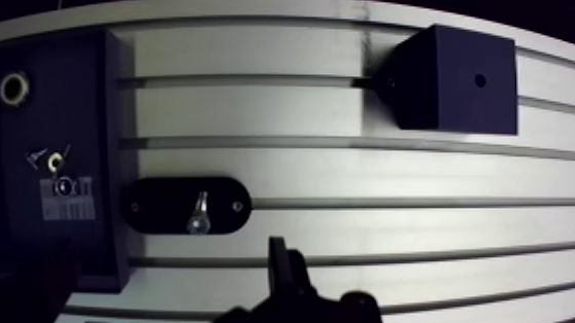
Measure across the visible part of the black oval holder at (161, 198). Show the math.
Physical size ≈ 10.4 cm
Edges: (122, 205), (251, 205)
Size in the image = 251 − 122 = 129 px
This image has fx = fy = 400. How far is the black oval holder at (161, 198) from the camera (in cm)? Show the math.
Distance = focal length × physical size ÷ size in the image = 400 × 10.4 ÷ 129 = 32.2 cm
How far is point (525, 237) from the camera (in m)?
0.326
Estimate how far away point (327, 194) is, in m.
0.318
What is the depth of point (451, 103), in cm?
23.6
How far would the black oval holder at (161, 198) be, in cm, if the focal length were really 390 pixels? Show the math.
Distance = focal length × physical size ÷ size in the image = 390 × 10.4 ÷ 129 = 31.4 cm
